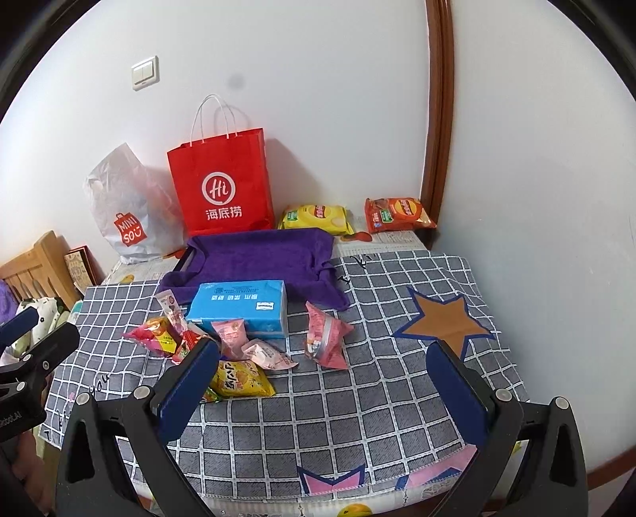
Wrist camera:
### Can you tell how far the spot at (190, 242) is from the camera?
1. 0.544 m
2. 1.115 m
1.

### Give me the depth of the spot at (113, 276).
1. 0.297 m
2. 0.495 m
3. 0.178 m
2.

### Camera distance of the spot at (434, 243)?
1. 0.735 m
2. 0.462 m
1.

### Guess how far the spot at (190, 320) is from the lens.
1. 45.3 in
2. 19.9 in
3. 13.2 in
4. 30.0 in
3.

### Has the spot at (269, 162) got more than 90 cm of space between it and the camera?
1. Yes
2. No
2.

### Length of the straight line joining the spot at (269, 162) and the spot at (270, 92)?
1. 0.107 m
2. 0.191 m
2.

